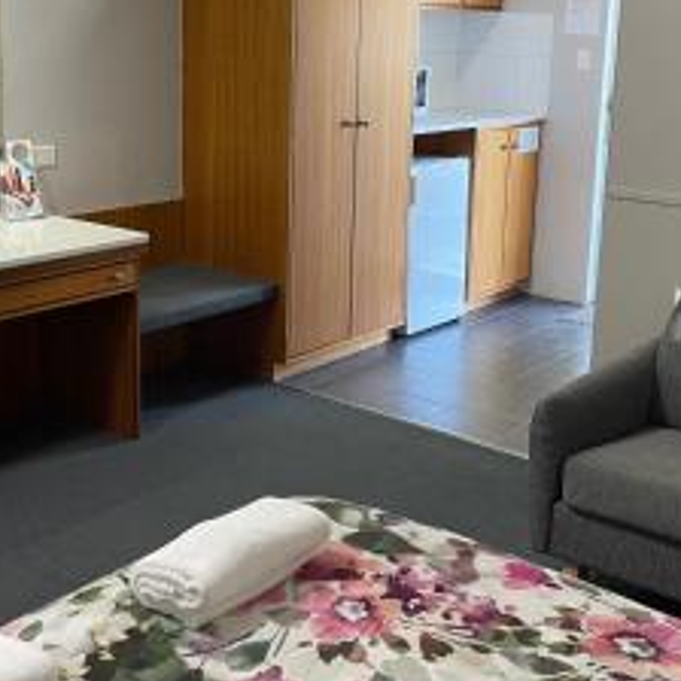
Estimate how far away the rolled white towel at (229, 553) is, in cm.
190.9
